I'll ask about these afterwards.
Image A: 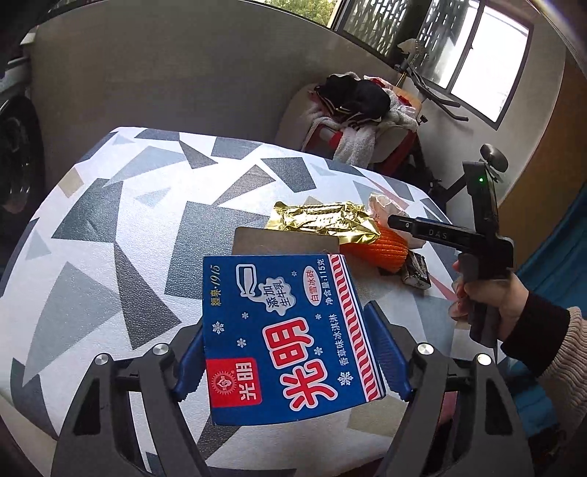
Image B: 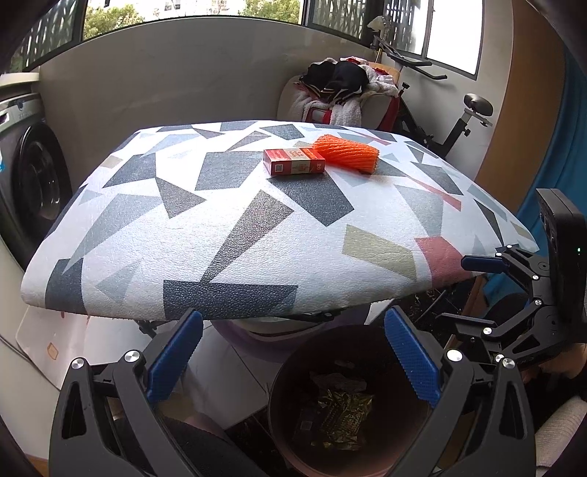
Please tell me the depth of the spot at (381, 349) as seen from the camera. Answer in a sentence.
The distance between the lens and the spot at (381, 349) is 338 mm.
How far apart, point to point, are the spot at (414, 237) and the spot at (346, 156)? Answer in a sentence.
The estimated distance from the spot at (346, 156) to the spot at (414, 237) is 187 mm.
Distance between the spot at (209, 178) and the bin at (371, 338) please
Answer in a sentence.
The vector from the spot at (209, 178) to the bin at (371, 338) has a length of 360 mm.
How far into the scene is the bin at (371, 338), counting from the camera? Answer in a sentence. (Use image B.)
The distance between the lens and the bin at (371, 338) is 336 mm.
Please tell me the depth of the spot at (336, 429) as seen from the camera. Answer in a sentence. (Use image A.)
The spot at (336, 429) appears at a camera distance of 147 mm.
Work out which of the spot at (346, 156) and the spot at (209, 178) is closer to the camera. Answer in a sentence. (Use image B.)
Comparing how far the spot at (346, 156) and the spot at (209, 178) are from the camera, the nearer is the spot at (209, 178).
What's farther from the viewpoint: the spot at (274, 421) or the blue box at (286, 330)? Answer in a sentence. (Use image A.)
Ranking the spot at (274, 421) and the blue box at (286, 330) by depth, the farther comes out as the blue box at (286, 330).
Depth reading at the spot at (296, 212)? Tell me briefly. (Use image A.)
The spot at (296, 212) sits 286 mm from the camera.
